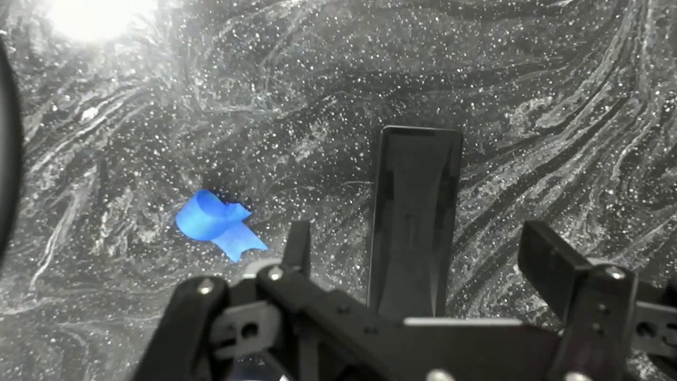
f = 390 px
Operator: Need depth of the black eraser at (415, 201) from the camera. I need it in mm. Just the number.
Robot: 251
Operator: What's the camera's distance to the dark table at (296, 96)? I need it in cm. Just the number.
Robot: 24.5
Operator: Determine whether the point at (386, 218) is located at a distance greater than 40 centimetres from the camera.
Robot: No.
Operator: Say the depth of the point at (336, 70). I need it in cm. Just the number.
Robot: 24.2
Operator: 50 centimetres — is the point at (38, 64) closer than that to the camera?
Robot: Yes.
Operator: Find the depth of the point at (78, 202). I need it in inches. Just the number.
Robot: 10.3
